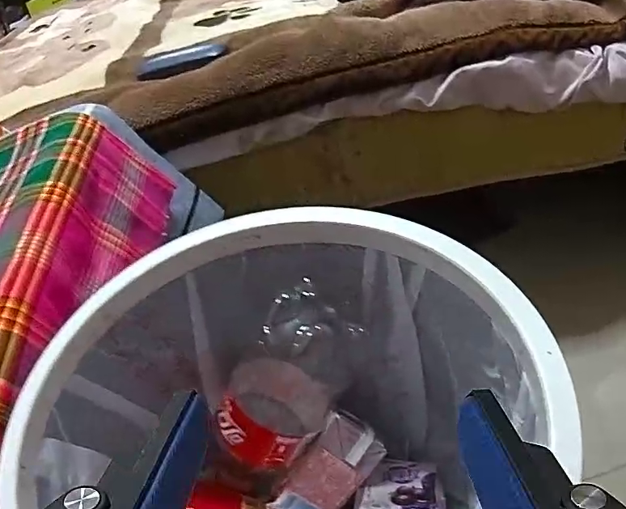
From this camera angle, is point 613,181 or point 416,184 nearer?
point 416,184

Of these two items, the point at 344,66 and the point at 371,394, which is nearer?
the point at 371,394

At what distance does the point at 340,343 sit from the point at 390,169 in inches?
16.74

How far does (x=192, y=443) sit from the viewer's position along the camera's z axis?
0.332ft

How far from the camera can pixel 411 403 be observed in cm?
29.0

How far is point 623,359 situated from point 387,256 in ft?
2.15

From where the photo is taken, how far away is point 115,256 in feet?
1.29

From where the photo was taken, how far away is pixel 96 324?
23.7cm

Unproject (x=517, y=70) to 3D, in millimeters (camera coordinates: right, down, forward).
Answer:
(257, -236, 568)

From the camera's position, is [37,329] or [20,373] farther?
[37,329]

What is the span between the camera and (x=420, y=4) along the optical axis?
2.271 feet

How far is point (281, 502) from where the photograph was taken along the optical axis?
0.834 feet

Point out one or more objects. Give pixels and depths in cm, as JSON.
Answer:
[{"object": "white round plastic-lined bin", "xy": [534, 379], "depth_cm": 16.7}]

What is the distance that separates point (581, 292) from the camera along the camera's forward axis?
0.79 meters

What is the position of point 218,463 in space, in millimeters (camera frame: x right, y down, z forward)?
(-55, 119, 265)

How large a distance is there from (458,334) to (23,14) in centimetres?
275.6

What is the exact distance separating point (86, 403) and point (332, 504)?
14.4 centimetres

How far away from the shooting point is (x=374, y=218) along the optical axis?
241mm
